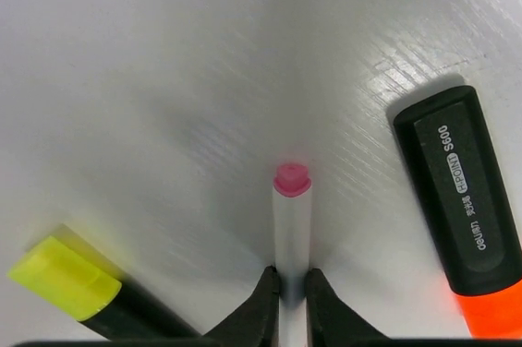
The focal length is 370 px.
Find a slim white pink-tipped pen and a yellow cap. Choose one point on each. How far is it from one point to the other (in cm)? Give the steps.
Slim white pink-tipped pen: pixel (292, 185), depth ~ 11.8 cm
Yellow cap: pixel (52, 270), depth ~ 13.3 cm
Difference across the image ~ 9.4 cm
Depth difference = 13.3 - 11.8 = 1.5 cm
Distance = sqrt(difference across the image**2 + depth difference**2) = sqrt(9.4**2 + 1.5**2) = 9.5 cm
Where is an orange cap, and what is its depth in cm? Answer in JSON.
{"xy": [502, 314], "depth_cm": 13.7}
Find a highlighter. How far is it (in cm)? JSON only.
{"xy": [443, 134], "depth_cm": 10.2}
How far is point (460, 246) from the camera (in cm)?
12.1
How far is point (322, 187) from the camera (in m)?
0.125
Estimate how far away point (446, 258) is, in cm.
12.9
